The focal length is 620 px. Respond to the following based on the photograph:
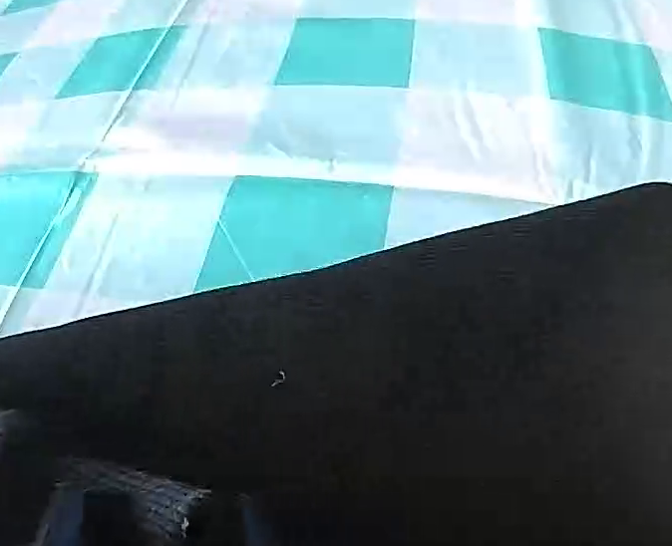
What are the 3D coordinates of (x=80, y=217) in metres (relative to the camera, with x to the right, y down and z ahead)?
(-0.091, -0.022, 0.210)

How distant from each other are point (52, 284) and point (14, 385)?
2.55 inches

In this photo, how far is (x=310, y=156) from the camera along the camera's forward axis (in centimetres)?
21.3

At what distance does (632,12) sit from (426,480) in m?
0.256

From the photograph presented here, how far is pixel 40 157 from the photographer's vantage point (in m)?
0.237

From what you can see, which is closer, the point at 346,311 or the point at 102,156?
the point at 346,311

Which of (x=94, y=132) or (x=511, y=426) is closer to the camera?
(x=511, y=426)

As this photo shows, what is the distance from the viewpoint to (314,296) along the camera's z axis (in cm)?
14.4

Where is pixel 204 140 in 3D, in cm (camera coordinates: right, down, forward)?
(-4.7, -5.0, 22.5)

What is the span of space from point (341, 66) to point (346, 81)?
0.035 feet

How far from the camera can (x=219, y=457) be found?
0.407 feet

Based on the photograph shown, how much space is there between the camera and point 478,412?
127 mm

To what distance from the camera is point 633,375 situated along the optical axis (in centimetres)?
12.6

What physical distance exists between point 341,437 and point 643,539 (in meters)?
0.070

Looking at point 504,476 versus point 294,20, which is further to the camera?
point 294,20

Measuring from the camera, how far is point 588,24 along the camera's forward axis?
9.92 inches

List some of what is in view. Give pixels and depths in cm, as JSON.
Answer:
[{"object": "black pants", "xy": [512, 452], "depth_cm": 12.1}, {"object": "bed", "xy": [343, 94], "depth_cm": 23.3}]

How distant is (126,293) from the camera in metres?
0.185
